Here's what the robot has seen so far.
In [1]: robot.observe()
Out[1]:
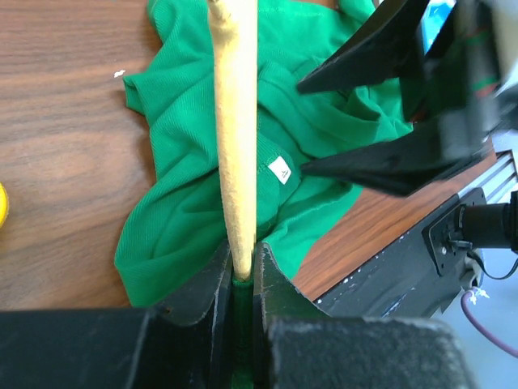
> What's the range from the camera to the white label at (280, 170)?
around 0.215 meters
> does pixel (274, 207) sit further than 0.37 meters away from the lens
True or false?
false
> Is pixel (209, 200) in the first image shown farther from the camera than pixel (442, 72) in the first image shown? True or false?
true
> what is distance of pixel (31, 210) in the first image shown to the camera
around 0.181 meters
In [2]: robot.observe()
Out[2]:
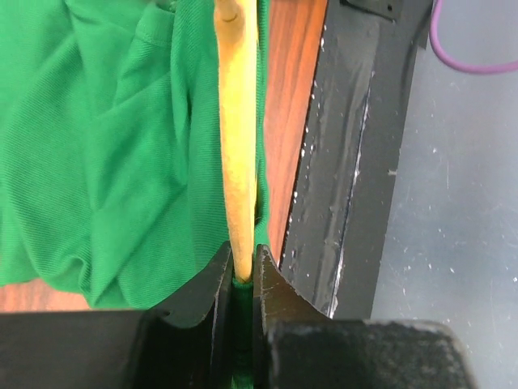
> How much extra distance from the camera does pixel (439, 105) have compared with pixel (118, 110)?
around 0.132 meters
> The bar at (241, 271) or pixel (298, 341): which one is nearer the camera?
pixel (298, 341)
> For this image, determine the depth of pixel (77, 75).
around 0.231 meters
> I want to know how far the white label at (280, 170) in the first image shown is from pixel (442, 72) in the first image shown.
around 0.109 meters
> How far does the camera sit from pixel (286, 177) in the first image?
around 0.220 meters
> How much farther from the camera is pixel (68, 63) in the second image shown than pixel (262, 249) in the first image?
0.098 meters
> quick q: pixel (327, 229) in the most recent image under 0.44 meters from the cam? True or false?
true
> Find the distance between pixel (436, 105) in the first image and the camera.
around 0.175 meters
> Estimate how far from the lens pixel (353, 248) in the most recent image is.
around 0.328 meters
